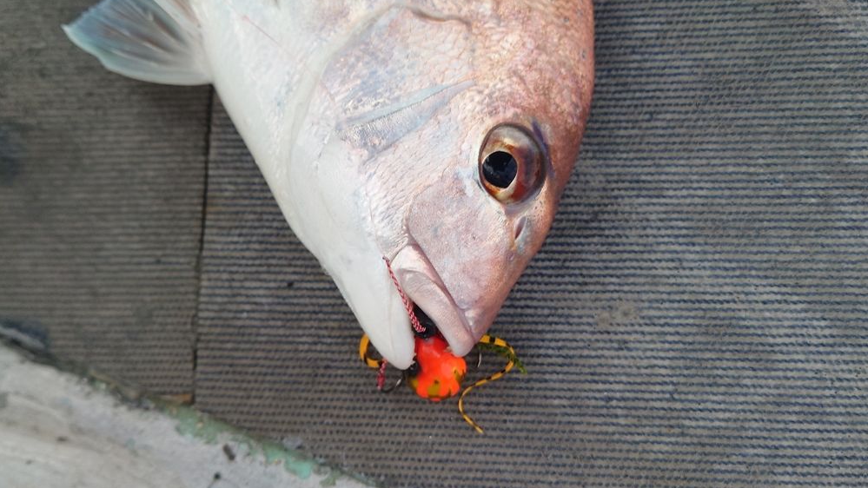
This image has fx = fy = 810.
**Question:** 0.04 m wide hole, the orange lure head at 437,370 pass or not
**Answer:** yes

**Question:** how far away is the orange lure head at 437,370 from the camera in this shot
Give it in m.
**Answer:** 0.309 m

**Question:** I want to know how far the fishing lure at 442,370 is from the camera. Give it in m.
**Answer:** 0.309 m

